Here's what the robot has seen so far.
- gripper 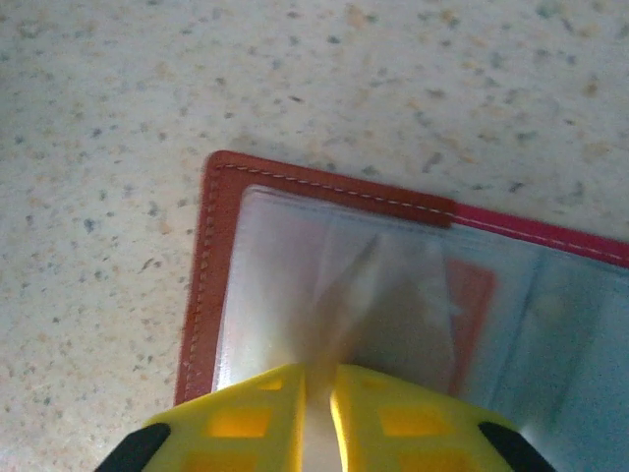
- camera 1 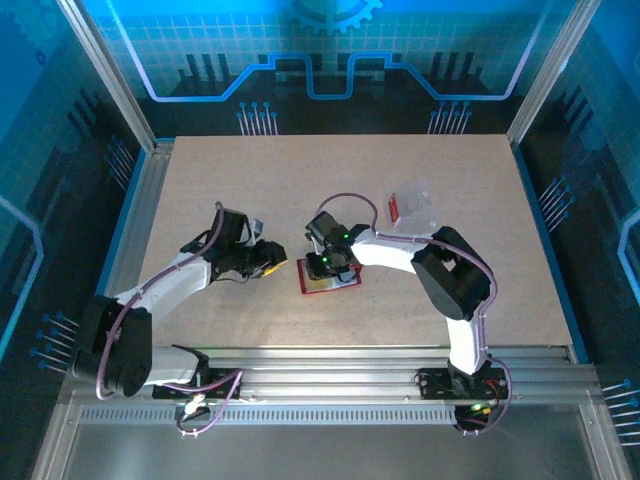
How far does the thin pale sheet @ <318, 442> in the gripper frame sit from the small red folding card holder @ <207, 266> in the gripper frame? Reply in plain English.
Approximately 2.1 in.

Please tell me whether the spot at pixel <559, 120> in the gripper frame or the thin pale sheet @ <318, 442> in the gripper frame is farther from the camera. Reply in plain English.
The thin pale sheet @ <318, 442> in the gripper frame, it's more distant.

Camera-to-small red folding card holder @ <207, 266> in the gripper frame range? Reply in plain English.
The small red folding card holder @ <207, 266> in the gripper frame sits about 4.0 in away.

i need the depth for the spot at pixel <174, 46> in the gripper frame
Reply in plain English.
3.9 in from the camera.

